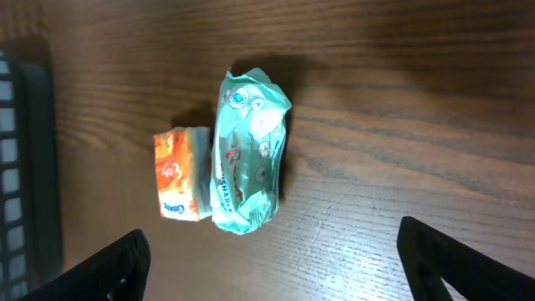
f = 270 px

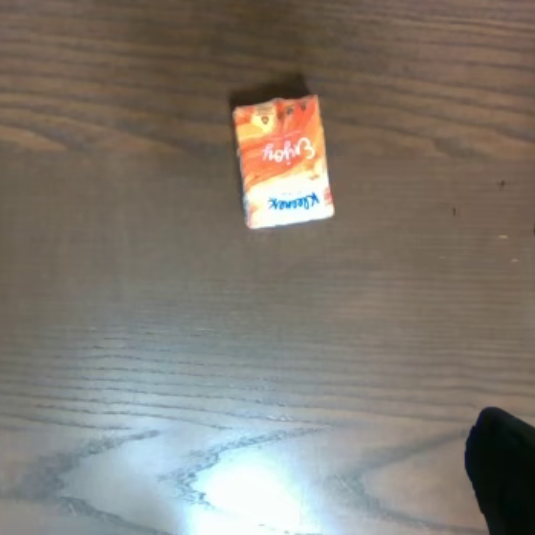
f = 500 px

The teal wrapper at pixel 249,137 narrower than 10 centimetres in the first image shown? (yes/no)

Yes

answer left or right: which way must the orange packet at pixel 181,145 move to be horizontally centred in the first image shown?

Right

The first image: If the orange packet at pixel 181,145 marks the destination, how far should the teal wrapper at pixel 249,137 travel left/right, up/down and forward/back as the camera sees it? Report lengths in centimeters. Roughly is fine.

6 centimetres left, 0 centimetres down, 3 centimetres forward

